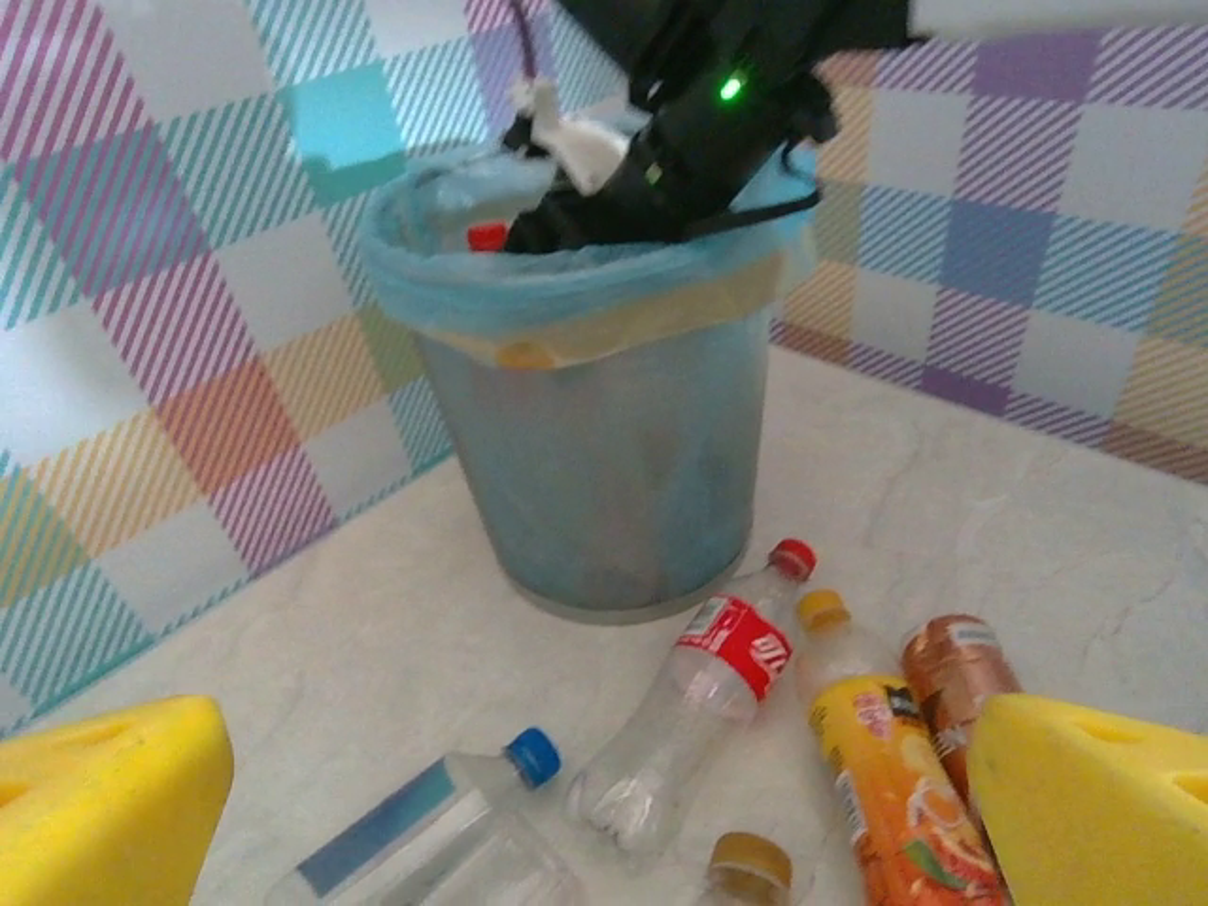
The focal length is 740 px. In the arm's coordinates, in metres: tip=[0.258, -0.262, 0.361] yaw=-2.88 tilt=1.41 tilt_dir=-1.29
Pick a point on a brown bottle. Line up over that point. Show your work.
Brown bottle: pixel (954, 671)
Spot straight below the gripper: below the image
Error right in the image ≈ 0.171 m
Error up in the image ≈ 0.211 m
Image right, in the arm's axes = (cos(yaw), sin(yaw)) = (cos(-2.88), sin(-2.88)) = (-0.966, -0.259)
Image up, in the arm's axes = (-sin(yaw), cos(yaw)) = (0.259, -0.966)
Move = error right × image right + error up × image up = 0.171 × (-0.966, -0.259) + 0.211 × (0.259, -0.966) = (-0.111, -0.248) m
New position = tip + move = (0.258, -0.262) + (-0.111, -0.248) = (0.147, -0.510) m
Length of the move = √((-0.111)² + (-0.248)²) = 0.272 m
Lined up to begin with (within 0.02 m)? 0.272 ≥ 0.02, so no
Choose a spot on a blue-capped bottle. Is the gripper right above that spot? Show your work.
Blue-capped bottle: pixel (435, 831)
Spot straight below the gripper: below the image
Error right in the image ≈ -0.118 m
Error up in the image ≈ 0.147 m
Image right, in the arm's axes = (cos(yaw), sin(yaw)) = (cos(-2.88), sin(-2.88)) = (-0.966, -0.259)
Image up, in the arm's axes = (-sin(yaw), cos(yaw)) = (0.259, -0.966)
Move = error right × image right + error up × image up = -0.118 × (-0.966, -0.259) + 0.147 × (0.259, -0.966) = (0.152, -0.111) m
New position = tip + move = (0.258, -0.262) + (0.152, -0.111) = (0.410, -0.373) m
Length of the move = √(0.152² + (-0.111)²) = 0.188 m
Lined up (within 0.02 m)? 0.188 ≥ 0.02, so no
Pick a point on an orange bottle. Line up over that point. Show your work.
Orange bottle: pixel (888, 774)
Spot straight below the gripper: below the image
Error right in the image ≈ 0.115 m
Error up in the image ≈ 0.152 m
Image right, in the arm's axes = (cos(yaw), sin(yaw)) = (cos(-2.88), sin(-2.88)) = (-0.966, -0.259)
Image up, in the arm's axes = (-sin(yaw), cos(yaw)) = (0.259, -0.966)
Move = error right × image right + error up × image up = 0.115 × (-0.966, -0.259) + 0.152 × (0.259, -0.966) = (-0.072, -0.177) m
New position = tip + move = (0.258, -0.262) + (-0.072, -0.177) = (0.186, -0.439) m
Length of the move = √((-0.072)² + (-0.177)²) = 0.191 m
Lined up to begin with (within 0.02 m)? 0.191 ≥ 0.02, so no
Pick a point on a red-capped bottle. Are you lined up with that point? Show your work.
Red-capped bottle: pixel (708, 689)
Spot straight below the gripper: below the image
Error right in the image ≈ 0.034 m
Error up in the image ≈ 0.217 m
Image right, in the arm's axes = (cos(yaw), sin(yaw)) = (cos(-2.88), sin(-2.88)) = (-0.966, -0.259)
Image up, in the arm's axes = (-sin(yaw), cos(yaw)) = (0.259, -0.966)
Move = error right × image right + error up × image up = 0.034 × (-0.966, -0.259) + 0.217 × (0.259, -0.966) = (0.023, -0.218) m
New position = tip + move = (0.258, -0.262) + (0.023, -0.218) = (0.281, -0.480) m
Length of the move = √(0.023² + (-0.218)²) = 0.219 m
Lined up (within 0.02 m)? 0.219 ≥ 0.02, so no
